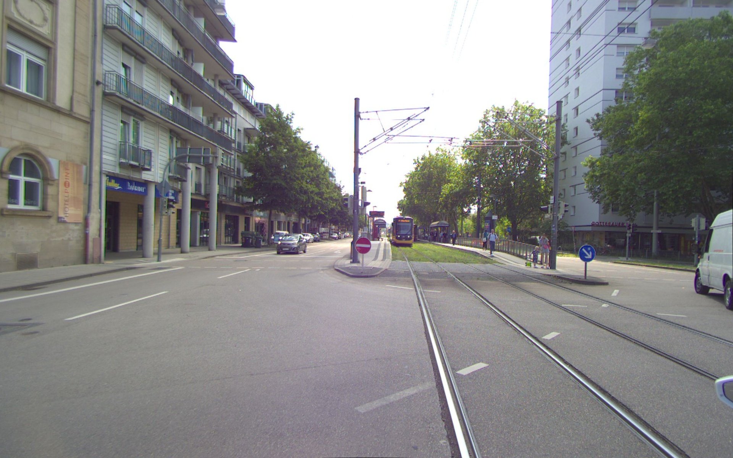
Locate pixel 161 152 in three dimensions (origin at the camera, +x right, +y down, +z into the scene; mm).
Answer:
(-11556, -4269, 20932)

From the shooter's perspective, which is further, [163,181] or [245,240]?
[245,240]

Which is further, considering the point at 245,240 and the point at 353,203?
the point at 245,240

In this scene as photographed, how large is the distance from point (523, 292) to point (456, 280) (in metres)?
2.69

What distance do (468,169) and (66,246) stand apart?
55.7 metres

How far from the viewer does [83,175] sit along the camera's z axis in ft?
49.6

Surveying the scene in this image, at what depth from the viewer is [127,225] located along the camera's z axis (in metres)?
24.0

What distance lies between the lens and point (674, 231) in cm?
4794

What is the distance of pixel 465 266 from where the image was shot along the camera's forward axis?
17.1m

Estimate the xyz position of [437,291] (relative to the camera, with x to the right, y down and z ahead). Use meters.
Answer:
(1.78, 1.49, 9.84)

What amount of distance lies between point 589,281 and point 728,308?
16.6 feet

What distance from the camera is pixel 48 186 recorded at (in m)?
13.6

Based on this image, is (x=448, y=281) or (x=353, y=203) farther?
(x=353, y=203)

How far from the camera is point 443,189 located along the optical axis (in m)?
61.8

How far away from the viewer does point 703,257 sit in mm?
10374

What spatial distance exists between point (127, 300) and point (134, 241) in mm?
19097

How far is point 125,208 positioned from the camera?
23.7 m

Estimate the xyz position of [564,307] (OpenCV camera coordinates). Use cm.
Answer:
(419, 155, 807)

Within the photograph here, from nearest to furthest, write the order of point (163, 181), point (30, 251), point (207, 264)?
point (30, 251), point (207, 264), point (163, 181)

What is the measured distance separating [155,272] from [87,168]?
5230 mm

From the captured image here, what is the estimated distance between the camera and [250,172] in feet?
126

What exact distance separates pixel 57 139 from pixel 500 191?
51.6 meters

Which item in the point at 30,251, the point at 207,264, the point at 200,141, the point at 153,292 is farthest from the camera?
the point at 200,141
